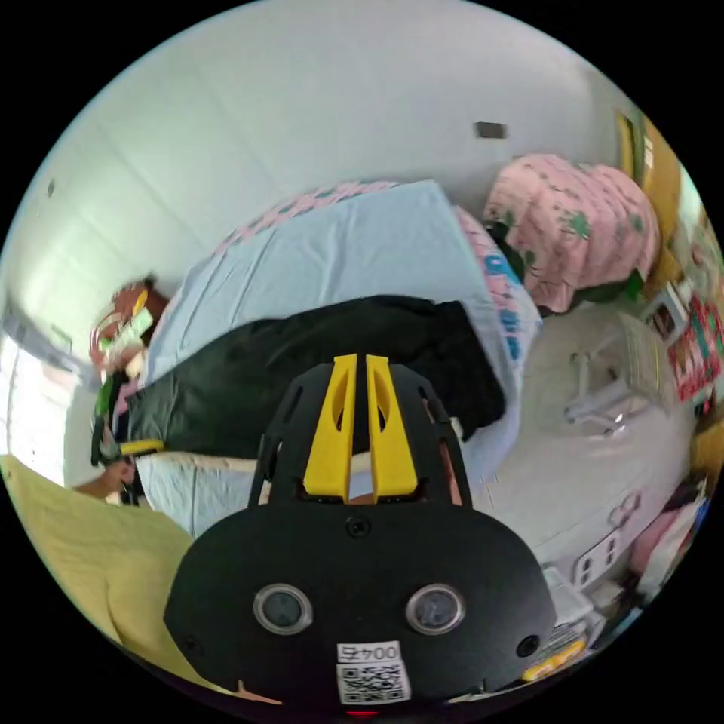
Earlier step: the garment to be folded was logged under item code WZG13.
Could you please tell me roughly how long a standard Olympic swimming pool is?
50 metres

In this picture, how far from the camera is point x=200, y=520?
About 27cm.

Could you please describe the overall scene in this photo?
A gripper with yellow fingertips is held over a dark garment spread out on a light blue cloth. Around it is an indoor room with pale walls, a pink cover with a green plant-like print draped over something, and assorted household items. A bright area is visible on the left, and part of a person's hand can be seen near the garment.

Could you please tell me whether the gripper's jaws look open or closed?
Nearly closed

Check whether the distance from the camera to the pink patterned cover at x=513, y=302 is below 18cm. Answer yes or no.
No.

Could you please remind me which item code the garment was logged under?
The garment was logged under item code WZG13.

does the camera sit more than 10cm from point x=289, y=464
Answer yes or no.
No.

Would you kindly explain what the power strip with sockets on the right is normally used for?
It is normally used to supply electricity to several plugged-in devices at once.

